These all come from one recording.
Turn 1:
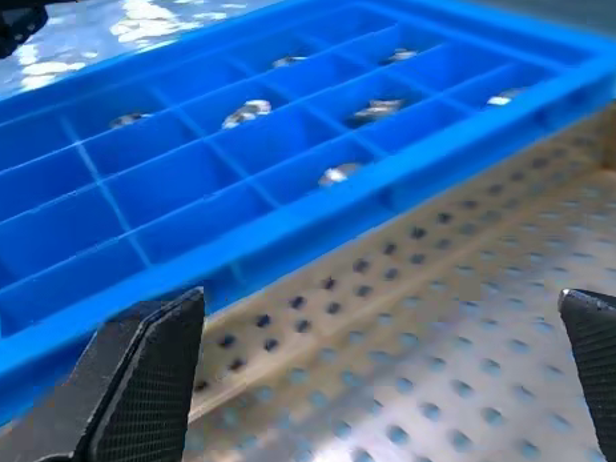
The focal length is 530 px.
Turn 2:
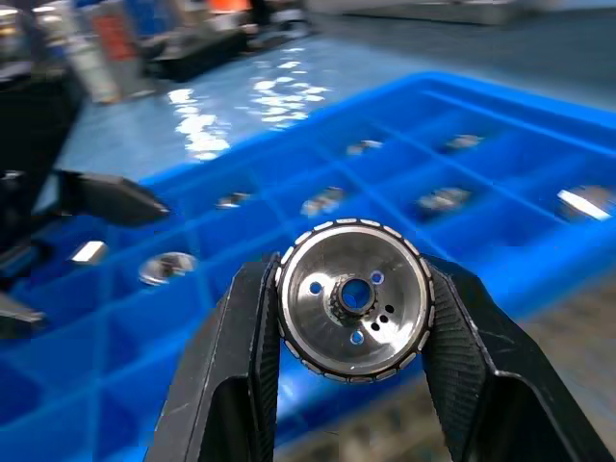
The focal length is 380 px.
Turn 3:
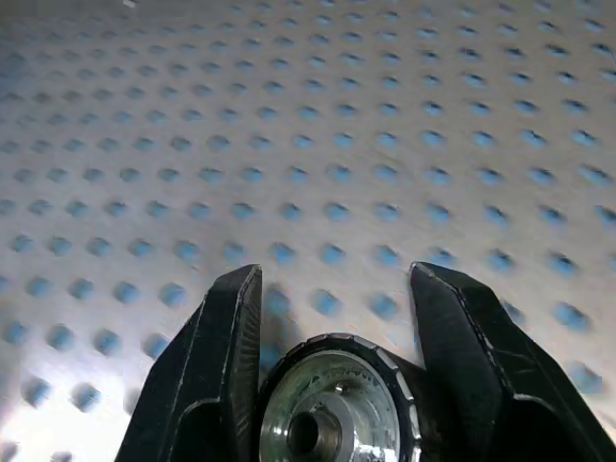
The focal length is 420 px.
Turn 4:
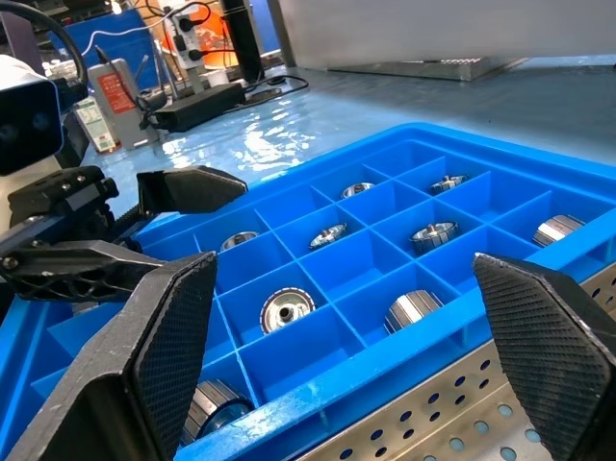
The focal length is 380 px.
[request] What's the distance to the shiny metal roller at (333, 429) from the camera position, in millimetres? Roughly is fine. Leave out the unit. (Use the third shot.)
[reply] 71
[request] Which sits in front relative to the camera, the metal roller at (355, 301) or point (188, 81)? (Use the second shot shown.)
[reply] metal roller at (355, 301)
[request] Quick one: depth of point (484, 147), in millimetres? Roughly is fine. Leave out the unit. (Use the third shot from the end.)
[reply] 231
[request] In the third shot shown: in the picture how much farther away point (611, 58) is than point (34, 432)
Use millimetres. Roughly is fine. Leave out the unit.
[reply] 51
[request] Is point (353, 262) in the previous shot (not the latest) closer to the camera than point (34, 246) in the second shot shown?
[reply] Yes
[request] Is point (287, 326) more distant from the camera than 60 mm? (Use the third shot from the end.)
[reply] Yes
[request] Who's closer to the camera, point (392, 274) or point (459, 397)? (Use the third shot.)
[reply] point (459, 397)
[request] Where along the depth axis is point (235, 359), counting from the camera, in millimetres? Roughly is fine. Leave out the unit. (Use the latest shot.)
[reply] 187
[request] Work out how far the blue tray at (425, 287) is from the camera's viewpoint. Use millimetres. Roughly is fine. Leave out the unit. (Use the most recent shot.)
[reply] 210
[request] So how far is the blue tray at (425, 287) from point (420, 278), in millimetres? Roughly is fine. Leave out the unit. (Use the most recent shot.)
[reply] 5
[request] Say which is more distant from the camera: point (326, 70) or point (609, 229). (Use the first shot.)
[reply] point (326, 70)
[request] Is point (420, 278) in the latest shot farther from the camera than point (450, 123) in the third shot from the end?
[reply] No
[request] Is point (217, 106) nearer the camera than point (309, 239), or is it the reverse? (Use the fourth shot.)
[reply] point (309, 239)
